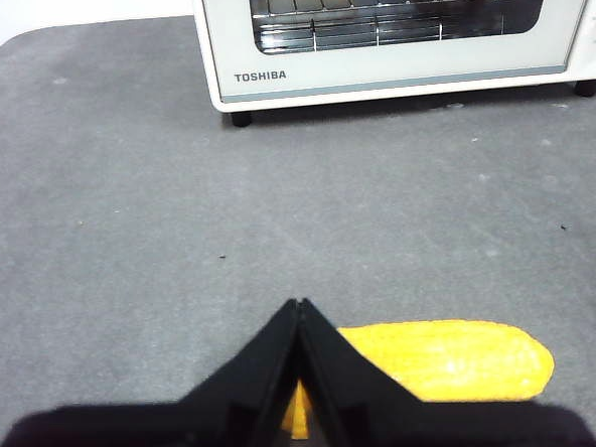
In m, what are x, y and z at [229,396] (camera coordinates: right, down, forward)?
(-0.012, 0.030, 0.080)

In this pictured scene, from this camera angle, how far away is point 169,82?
520mm

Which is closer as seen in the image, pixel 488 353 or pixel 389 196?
pixel 488 353

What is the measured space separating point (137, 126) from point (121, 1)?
1.236ft

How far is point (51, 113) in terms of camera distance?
0.477 m

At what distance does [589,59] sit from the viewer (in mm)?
380

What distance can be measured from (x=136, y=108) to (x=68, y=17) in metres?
0.362

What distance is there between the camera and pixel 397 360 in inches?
7.13

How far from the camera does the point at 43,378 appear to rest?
0.791 feet

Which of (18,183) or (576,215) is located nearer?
(576,215)

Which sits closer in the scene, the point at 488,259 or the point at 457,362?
the point at 457,362

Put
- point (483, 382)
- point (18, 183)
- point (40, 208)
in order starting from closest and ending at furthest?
1. point (483, 382)
2. point (40, 208)
3. point (18, 183)

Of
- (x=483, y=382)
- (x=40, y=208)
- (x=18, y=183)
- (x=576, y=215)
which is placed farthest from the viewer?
(x=18, y=183)

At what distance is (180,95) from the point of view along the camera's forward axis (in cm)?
49.2

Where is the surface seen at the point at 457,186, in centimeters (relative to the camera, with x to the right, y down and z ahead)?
(11.8, -2.7, 33.8)

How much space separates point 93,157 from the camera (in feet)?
1.328

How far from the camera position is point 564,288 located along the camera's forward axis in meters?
0.261

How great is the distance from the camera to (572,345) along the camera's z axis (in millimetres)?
233

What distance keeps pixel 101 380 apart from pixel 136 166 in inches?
7.95

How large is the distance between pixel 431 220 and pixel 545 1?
0.198 meters

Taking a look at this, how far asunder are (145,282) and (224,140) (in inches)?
6.74

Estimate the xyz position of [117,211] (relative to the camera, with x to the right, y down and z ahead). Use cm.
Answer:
(-13.5, -0.9, 34.3)

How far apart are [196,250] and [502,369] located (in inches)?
7.86
